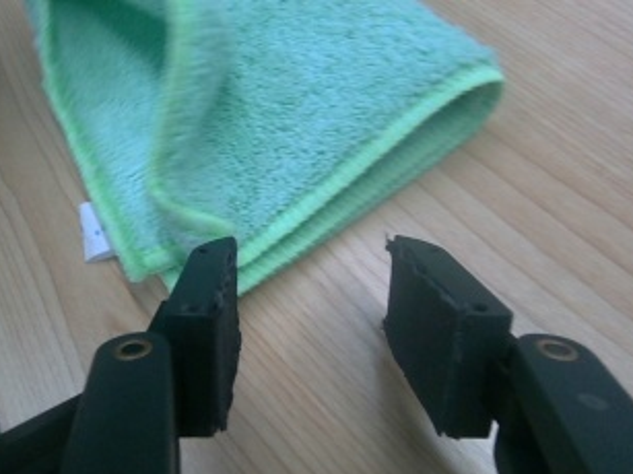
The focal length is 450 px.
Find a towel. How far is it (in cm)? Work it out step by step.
Location: (252, 112)
Opposite edges: (71, 146), (456, 146)
Size in the image = 456 - 71 = 385 px
True size ≈ 12.4 cm
Depth = focal length × true size / size in the image = 450 × 12.4 / 385 = 14.5 cm
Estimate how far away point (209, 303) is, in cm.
7.2
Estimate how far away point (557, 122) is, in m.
0.141
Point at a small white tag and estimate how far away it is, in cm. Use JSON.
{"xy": [97, 250], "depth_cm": 15.0}
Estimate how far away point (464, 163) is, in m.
0.141
